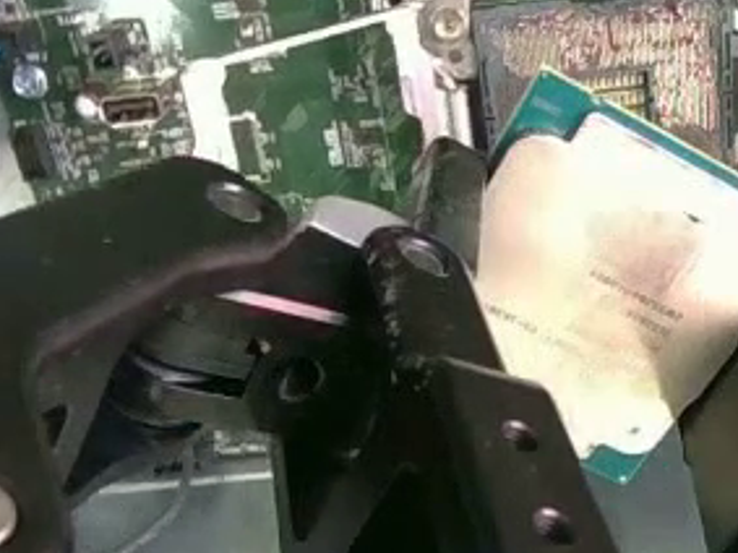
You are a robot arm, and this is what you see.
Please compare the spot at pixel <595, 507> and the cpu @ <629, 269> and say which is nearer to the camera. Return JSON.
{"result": "spot at pixel <595, 507>"}
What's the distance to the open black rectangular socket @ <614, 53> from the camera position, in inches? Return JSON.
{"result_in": 9.3}
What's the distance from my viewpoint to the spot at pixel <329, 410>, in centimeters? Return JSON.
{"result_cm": 11.1}
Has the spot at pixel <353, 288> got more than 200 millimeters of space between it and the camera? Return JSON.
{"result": false}
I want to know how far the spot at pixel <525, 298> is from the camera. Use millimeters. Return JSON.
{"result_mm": 142}
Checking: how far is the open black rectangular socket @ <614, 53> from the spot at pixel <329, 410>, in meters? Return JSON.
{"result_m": 0.155}
